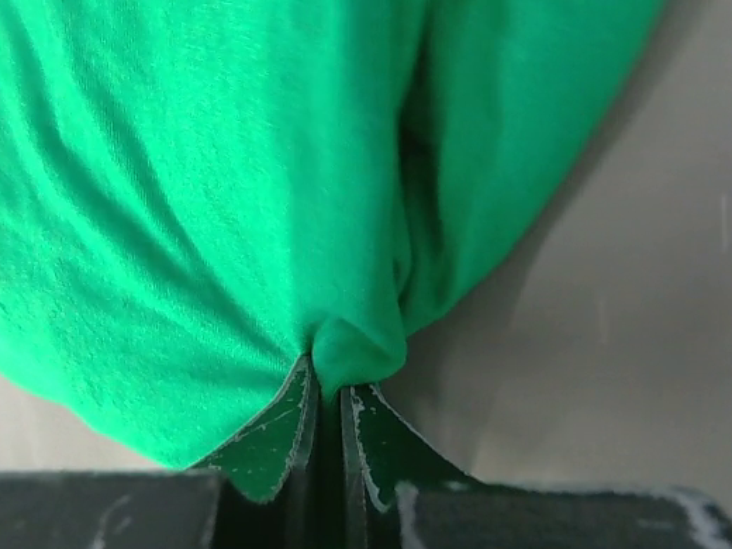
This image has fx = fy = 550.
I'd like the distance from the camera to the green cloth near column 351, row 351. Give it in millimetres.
Measured from the camera, the green cloth near column 351, row 351 is 125 mm away.
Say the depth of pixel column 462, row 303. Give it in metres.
The z-distance from the camera to pixel column 462, row 303 is 0.130 m.
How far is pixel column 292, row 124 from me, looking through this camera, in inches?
Seen from the camera, pixel column 292, row 124 lies at a depth of 4.8 in.
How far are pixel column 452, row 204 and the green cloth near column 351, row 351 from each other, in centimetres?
The estimated distance from the green cloth near column 351, row 351 to pixel column 452, row 204 is 3.9 cm.
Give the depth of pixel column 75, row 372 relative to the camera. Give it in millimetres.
From the lens, pixel column 75, row 372 is about 177 mm away.
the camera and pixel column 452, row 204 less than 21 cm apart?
Yes
